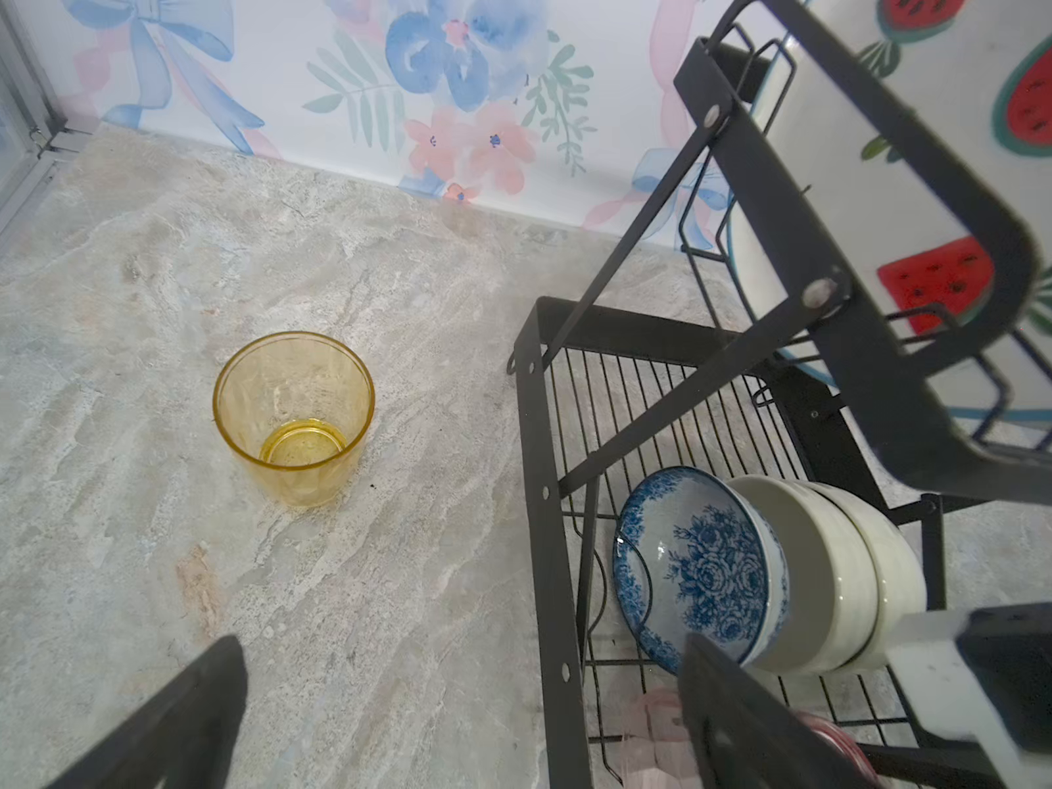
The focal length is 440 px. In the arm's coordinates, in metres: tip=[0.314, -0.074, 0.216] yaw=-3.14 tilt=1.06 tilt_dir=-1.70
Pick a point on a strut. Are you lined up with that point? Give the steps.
Strut: at (695, 390)
Going straight down, the gripper lands at: (377, 696)
Error right in the image ≈ 0.100 m
Error up in the image ≈ 0.091 m
Image right, in the arm's axes = (cos(yaw), sin(yaw)) = (cos(-3.14), sin(-3.14)) = (-1.000, -0.002)
Image up, in the arm's axes = (-sin(yaw), cos(yaw)) = (0.002, -1.000)
Move = error right · image right + error up · image up = 0.100 · (-1.000, -0.002) + 0.091 · (0.002, -1.000) = (-0.100, -0.091) m
Goal = tip + move = (0.314, -0.074) + (-0.100, -0.091) = (0.214, -0.165) m
Length of the move = √((-0.100)² + (-0.091)²) = 0.135 m
Lined up (within 0.02 m)? 0.135 ≥ 0.02, so no
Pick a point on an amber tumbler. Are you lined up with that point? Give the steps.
Amber tumbler: at (292, 416)
Going straight down, the gripper lands at: (377, 696)
Error right in the image ≈ -0.079 m
Error up in the image ≈ 0.163 m
Image right, in the arm's axes = (cos(yaw), sin(yaw)) = (cos(-3.14), sin(-3.14)) = (-1.000, -0.002)
Image up, in the arm's axes = (-sin(yaw), cos(yaw)) = (0.002, -1.000)
Move = error right · image right + error up · image up = -0.079 · (-1.000, -0.002) + 0.163 · (0.002, -1.000) = (0.079, -0.163) m
Goal = tip + move = (0.314, -0.074) + (0.079, -0.163) = (0.393, -0.237) m
Length of the move = √(0.079² + (-0.163)²) = 0.181 m
Lined up (within 0.02 m)? 0.181 ≥ 0.02, so no
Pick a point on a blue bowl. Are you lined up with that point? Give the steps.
Blue bowl: at (701, 567)
Going straight down, the gripper lands at: (377, 696)
Error right in the image ≈ 0.212 m
Error up in the image ≈ 0.070 m
Image right, in the arm's axes = (cos(yaw), sin(yaw)) = (cos(-3.14), sin(-3.14)) = (-1.000, -0.002)
Image up, in the arm's axes = (-sin(yaw), cos(yaw)) = (0.002, -1.000)
Move = error right · image right + error up · image up = 0.212 · (-1.000, -0.002) + 0.070 · (0.002, -1.000) = (-0.212, -0.070) m
Goal = tip + move = (0.314, -0.074) + (-0.212, -0.070) = (0.102, -0.144) m
Length of the move = √((-0.212)² + (-0.070)²) = 0.223 m
Lined up (within 0.02 m)? 0.223 ≥ 0.02, so no
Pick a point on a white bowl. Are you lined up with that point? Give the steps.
White bowl: at (853, 580)
Going straight down, the gripper lands at: (377, 696)
Error right in the image ≈ 0.241 m
Error up in the image ≈ 0.047 m
Image right, in the arm's axes = (cos(yaw), sin(yaw)) = (cos(-3.14), sin(-3.14)) = (-1.000, -0.002)
Image up, in the arm's axes = (-sin(yaw), cos(yaw)) = (0.002, -1.000)
Move = error right · image right + error up · image up = 0.241 · (-1.000, -0.002) + 0.047 · (0.002, -1.000) = (-0.241, -0.047) m
Goal = tip + move = (0.314, -0.074) + (-0.241, -0.047) = (0.073, -0.121) m
Length of the move = √((-0.241)² + (-0.047)²) = 0.246 m
Lined up (within 0.02 m)? 0.246 ≥ 0.02, so no
